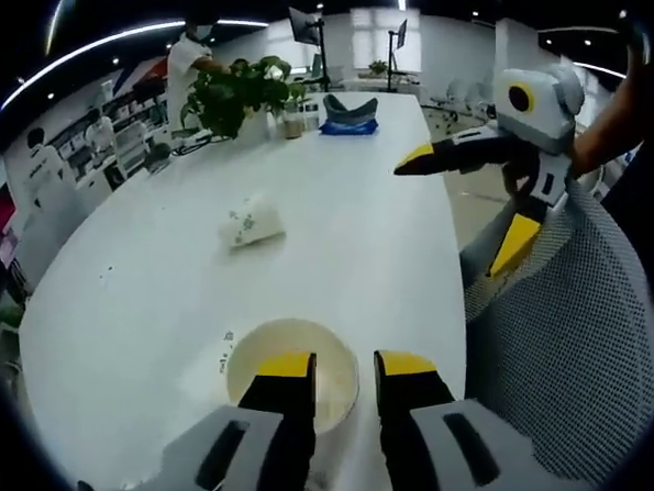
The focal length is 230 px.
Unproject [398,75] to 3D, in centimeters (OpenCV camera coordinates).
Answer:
(87.7, -218.6, 228.3)

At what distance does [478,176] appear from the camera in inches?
77.00

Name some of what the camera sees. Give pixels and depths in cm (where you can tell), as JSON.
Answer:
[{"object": "potted plant", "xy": [240, 95], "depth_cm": 52.2}, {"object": "upright paper cup", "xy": [336, 378]}]

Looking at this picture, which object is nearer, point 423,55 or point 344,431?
point 344,431

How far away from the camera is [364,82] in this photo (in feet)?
9.160

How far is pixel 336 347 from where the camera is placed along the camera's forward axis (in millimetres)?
116

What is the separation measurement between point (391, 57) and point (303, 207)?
285.3cm

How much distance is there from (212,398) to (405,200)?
39.3 cm

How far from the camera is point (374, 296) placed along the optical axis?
9.78 inches

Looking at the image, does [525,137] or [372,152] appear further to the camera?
[372,152]

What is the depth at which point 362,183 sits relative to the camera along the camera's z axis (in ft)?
1.391

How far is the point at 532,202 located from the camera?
113 millimetres

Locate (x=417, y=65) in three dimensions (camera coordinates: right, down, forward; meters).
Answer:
(1.821, -3.799, 3.510)

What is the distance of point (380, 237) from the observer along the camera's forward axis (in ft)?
1.029

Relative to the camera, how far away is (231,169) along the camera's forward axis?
1.816 feet

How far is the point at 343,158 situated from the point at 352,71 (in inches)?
197.81

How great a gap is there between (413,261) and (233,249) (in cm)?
25.3

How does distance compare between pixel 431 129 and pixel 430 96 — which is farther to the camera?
pixel 430 96
